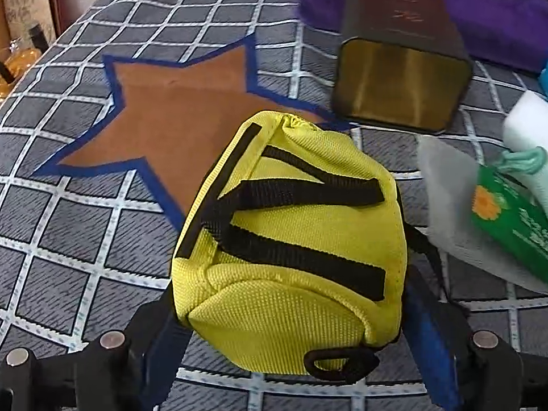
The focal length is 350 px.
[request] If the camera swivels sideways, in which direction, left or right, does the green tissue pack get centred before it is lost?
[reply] Right
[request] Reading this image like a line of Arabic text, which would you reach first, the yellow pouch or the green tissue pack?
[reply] The green tissue pack
